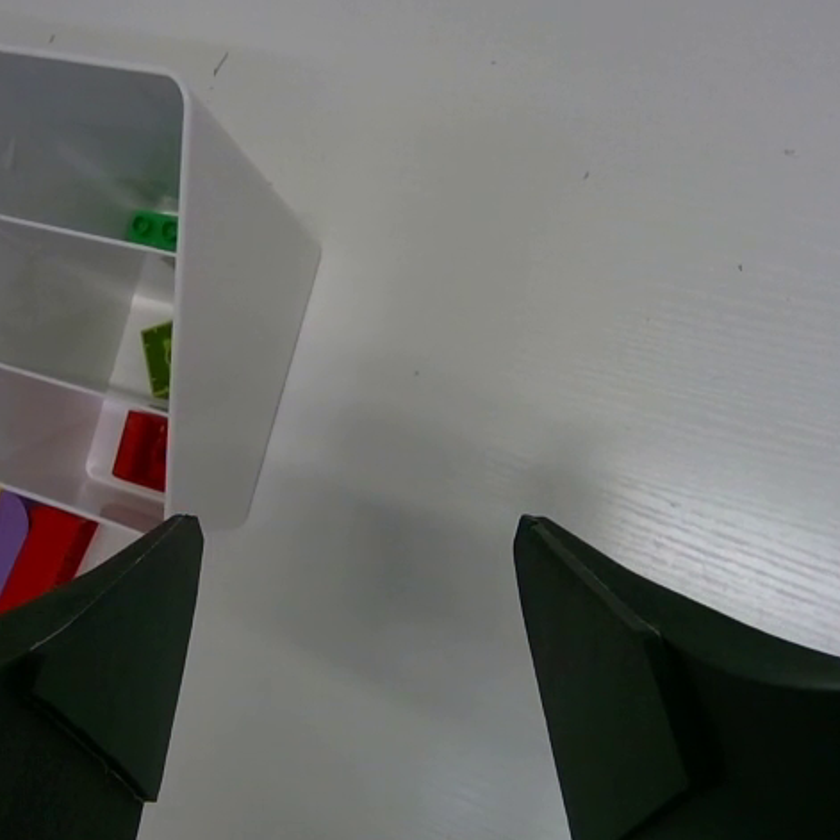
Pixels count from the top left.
If you stood in front of the camera looking at it, would the purple block at x=6, y=532 be on your right? Answer in JSON. Answer: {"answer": "yes"}
Suppose the photo fades out column by column, beginning on the right. Is the purple block at x=6, y=532 gone before the middle of the picture? Answer in JSON. Answer: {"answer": "no"}
